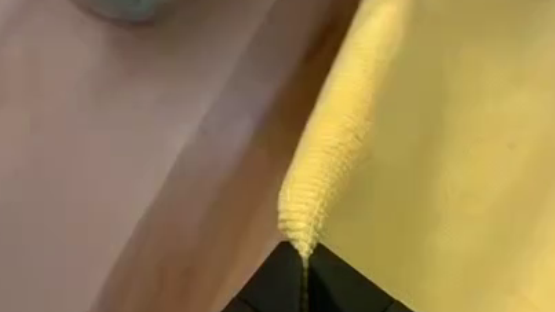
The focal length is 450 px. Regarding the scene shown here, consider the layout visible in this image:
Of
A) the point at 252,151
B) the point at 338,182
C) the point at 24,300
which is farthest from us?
the point at 252,151

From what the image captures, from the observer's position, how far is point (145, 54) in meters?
0.165

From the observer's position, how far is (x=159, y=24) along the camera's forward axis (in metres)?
0.169

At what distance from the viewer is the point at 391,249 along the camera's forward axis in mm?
174

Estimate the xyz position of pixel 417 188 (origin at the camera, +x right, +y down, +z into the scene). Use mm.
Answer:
(57, 14, 183)

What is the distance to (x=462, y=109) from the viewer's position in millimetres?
197

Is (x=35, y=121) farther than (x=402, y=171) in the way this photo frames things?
No

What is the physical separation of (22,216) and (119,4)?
81 mm

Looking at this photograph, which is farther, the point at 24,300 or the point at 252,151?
the point at 252,151

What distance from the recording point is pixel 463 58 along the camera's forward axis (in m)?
0.199

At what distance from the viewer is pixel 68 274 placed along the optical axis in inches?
5.66

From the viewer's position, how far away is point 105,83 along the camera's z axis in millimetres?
159

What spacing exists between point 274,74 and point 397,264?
0.295 feet

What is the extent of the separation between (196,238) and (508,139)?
14.6 cm

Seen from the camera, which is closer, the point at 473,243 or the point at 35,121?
the point at 35,121

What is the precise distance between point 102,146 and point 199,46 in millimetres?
53

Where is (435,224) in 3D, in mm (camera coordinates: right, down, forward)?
(66, 29, 185)

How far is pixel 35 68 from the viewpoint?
152 mm

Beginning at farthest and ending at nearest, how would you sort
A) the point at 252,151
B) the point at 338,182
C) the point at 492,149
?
the point at 492,149, the point at 252,151, the point at 338,182

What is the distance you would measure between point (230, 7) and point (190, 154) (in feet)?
0.202

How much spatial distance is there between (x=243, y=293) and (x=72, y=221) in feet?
0.316

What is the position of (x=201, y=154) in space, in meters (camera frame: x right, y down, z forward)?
(-0.028, 0.000, 0.166)

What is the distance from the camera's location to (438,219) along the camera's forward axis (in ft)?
0.611
